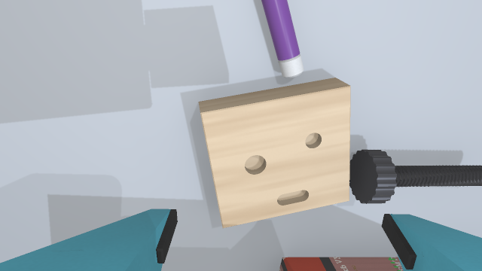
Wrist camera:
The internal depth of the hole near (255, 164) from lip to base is 0.2 inches.
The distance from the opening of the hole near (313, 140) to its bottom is 0.2 inches.
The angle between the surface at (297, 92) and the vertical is 1 deg.
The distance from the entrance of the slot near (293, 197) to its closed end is 0.2 inches.
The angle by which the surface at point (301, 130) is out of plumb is 90 deg.
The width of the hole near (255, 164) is 0.4 inches.
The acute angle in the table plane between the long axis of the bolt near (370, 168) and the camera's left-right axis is 5 deg.
